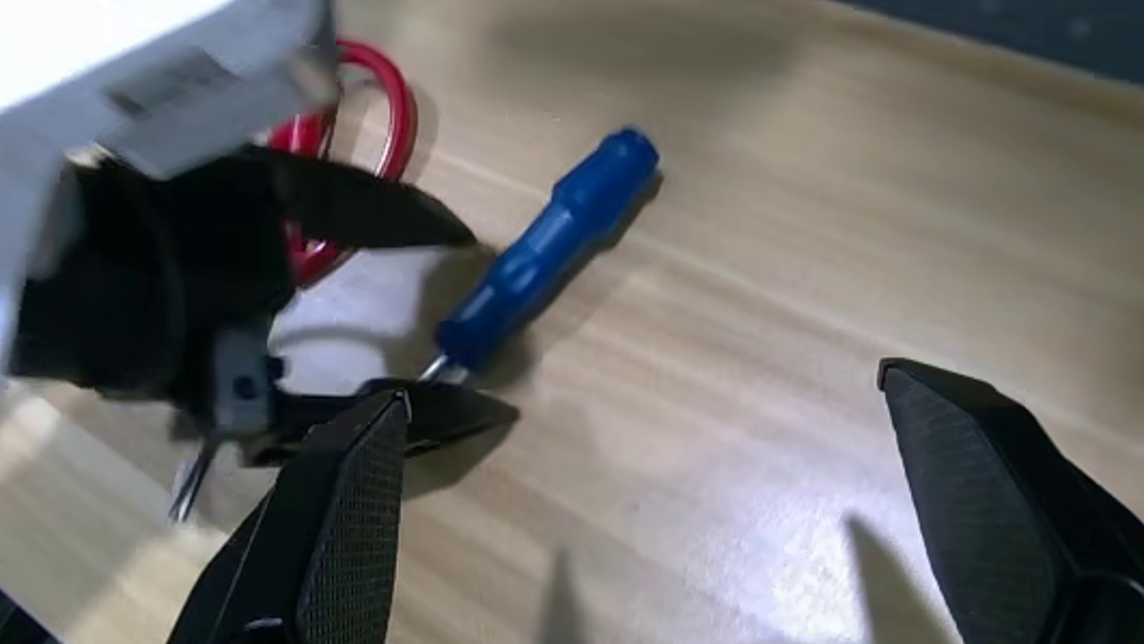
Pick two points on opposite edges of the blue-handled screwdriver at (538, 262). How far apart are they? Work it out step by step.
True span ≈ 1.7 cm
Opposite edges: (517, 242), (559, 283)
Apparent span = sqrt((559 - 517)^2 + (283 - 242)^2) = 59 px
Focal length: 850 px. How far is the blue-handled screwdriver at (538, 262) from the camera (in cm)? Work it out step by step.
Distance = focal length * true span / apparent span = 850 * 1.7 / 59 = 24.5 cm
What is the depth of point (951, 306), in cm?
23.6
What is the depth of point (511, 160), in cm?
28.4
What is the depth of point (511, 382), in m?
0.258
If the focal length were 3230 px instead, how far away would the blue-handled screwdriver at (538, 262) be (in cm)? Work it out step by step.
Distance = focal length * true span / apparent span = 3230 * 1.7 / 59 = 93.1 cm
